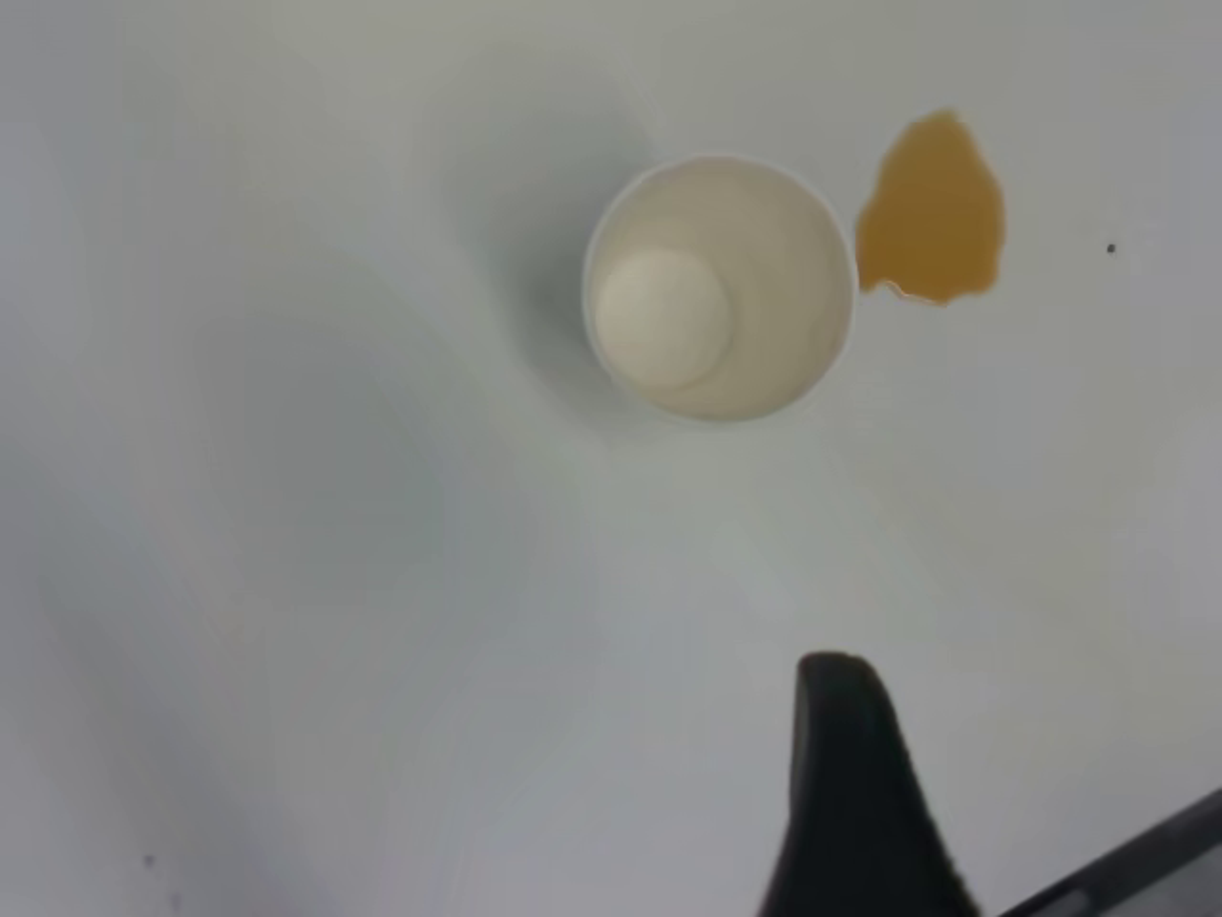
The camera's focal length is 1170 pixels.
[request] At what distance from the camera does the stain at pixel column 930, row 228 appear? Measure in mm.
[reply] 513 millimeters
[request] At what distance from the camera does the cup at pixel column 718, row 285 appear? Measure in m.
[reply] 0.491 meters
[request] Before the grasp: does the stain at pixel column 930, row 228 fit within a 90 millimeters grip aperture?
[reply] yep
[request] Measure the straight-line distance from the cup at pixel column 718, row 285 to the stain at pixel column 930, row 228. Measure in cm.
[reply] 10.0 centimeters
